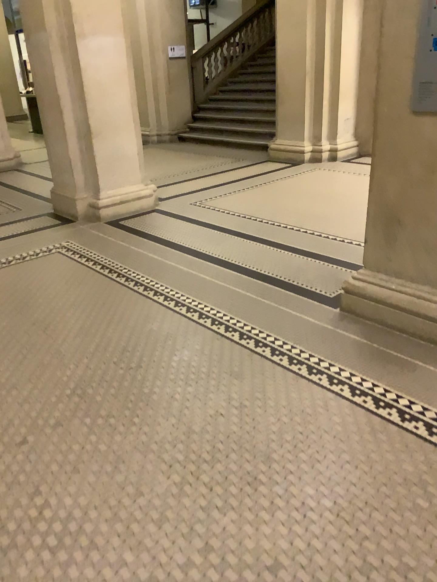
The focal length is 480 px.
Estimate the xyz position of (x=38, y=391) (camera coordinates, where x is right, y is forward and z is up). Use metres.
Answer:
(-0.90, 2.44, -0.54)

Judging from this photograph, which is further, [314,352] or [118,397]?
[314,352]

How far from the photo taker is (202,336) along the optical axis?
2.84 meters

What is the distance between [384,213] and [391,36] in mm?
890

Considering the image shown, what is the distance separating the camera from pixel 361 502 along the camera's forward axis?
67.8 inches

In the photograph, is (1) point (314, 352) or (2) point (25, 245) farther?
(2) point (25, 245)

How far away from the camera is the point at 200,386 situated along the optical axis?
95.0 inches

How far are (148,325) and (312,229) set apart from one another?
2.08m

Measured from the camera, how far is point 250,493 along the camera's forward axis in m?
1.78

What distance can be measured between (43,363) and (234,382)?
42.4 inches

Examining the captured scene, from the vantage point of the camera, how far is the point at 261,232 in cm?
451

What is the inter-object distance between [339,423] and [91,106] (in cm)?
412

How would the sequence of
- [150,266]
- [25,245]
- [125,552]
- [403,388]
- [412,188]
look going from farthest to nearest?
[25,245] > [150,266] > [412,188] > [403,388] > [125,552]

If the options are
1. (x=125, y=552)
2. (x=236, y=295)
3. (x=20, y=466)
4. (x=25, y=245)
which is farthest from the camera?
(x=25, y=245)

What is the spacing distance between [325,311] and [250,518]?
5.18 feet

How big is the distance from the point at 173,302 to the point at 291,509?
5.83 feet

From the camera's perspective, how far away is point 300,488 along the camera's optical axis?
1792mm

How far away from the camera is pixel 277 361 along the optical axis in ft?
8.43

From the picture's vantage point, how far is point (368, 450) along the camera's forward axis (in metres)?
1.95

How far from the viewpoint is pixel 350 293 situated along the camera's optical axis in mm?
2959

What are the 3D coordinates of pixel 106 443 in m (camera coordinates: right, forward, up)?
(-0.47, 2.07, -0.68)

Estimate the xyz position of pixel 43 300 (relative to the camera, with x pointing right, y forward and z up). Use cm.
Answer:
(-123, 342, -11)

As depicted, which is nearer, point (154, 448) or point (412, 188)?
point (154, 448)
